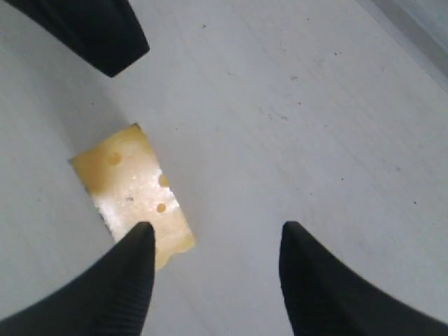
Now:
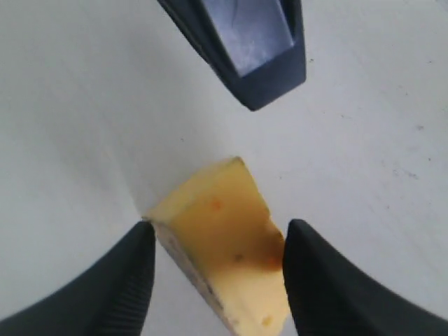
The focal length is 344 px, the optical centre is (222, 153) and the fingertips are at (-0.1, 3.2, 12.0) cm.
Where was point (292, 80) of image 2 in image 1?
[136, 50]
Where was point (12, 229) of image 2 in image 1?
out of view
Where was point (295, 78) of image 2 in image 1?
[139, 49]
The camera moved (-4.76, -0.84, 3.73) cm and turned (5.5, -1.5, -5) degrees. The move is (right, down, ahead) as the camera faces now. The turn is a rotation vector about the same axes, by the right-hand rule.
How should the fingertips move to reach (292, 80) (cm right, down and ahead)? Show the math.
Match in image 1: (136, 50)
Lens distortion: small
With the camera's turn undone = (136, 50) rotated by (-5.5, 1.5, 5) degrees = (155, 79)
Disparity in x = 155 - 292 = -137 px
Pixels from centre = 155 - 222 = -67 px
Depth = (focal length × move right - pixels from centre × move ahead) / disparity = (344 × (-4.76) - (-67) × 3.73) / (-137) = (-1637.44 - (-249.91)) / (-137) = -1387.53 / (-137) = 10.1 cm
Right of the camera = (x - centre x) × depth / focal length = (292 - 222) × 10.1 / 344 = 2.1 cm
Down from the camera = (y - centre y) × depth / focal length = (80 - 153) × 10.1 / 344 = -2.1 cm
Offset = (right, down, depth) - fingertips = (2.1, -2.1, 10.1) - (-0.1, 3.2, 12.0) = (2.2, -5.3, -1.9) cm
If I closed now, would that point be between the fingertips? no
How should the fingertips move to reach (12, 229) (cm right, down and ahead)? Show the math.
Match in image 1: out of view, so can't triangulate
Depth ≈ 13.9 cm
Right of the camera = (x - centre x) × depth / focal length = (12 - 222) × 13.9 / 344 = -8.5 cm
Down from the camera = (y - centre y) × depth / focal length = (229 - 153) × 13.9 / 344 = 3.1 cm
Offset = (right, down, depth) - fingertips = (-8.5, 3.1, 13.9) - (-0.1, 3.2, 12.0) = (-8.4, -0.1, 1.9) cm
If I closed now, would that point be between the fingertips? no
